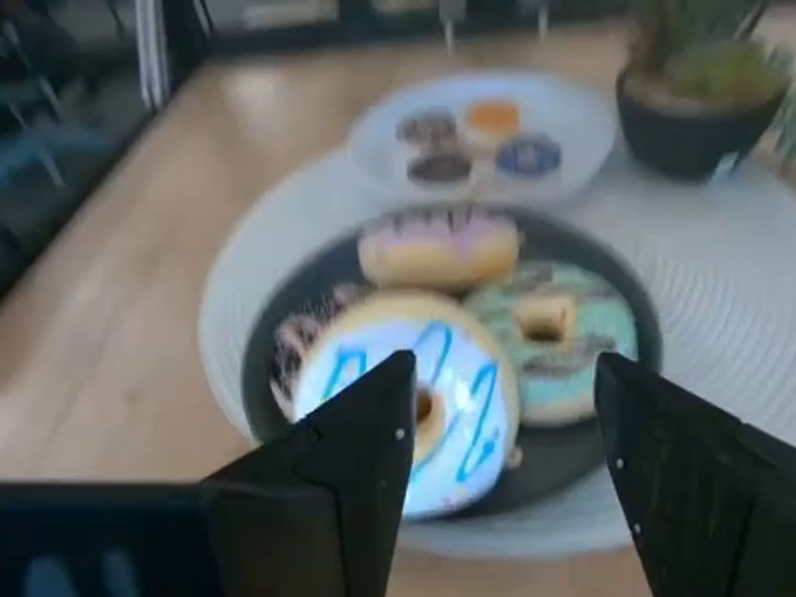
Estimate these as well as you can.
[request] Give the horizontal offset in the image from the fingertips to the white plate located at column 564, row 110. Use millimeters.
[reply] I'd say 72 mm right.
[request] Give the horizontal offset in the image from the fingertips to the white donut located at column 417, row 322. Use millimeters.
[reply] I'd say 25 mm left.
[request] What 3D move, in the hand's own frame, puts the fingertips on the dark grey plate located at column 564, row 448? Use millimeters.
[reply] It's 31 mm right, 72 mm down and 78 mm forward.
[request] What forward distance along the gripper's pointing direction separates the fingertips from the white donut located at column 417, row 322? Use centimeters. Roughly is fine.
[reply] Something like 9 cm.
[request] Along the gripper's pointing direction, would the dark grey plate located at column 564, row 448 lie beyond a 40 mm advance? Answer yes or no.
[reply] yes
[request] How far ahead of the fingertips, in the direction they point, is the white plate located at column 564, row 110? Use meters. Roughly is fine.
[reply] About 0.35 m, forward only.
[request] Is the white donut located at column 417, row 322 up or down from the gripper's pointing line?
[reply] In gripper coordinates, pointing straight at the white donut located at column 417, row 322 requires the gripper to move down.
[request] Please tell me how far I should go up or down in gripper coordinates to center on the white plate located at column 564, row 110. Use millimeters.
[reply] In the gripper's frame, the vertical correction needed to align with the white plate located at column 564, row 110 is 45 mm up.
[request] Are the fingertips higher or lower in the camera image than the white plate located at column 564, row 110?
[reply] The fingertips are lower in the camera image.
